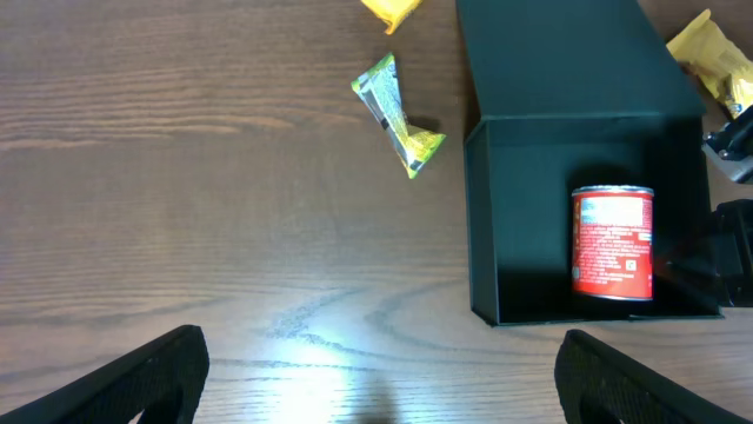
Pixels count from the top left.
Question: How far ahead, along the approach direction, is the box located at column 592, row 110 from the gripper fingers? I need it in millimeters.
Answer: 269

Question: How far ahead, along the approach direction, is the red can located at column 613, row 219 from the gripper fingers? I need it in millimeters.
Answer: 235

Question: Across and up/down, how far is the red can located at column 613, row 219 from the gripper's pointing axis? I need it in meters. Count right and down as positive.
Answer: [0.211, 0.084]

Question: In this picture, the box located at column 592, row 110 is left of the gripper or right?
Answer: right

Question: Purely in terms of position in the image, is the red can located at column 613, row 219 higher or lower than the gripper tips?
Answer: higher

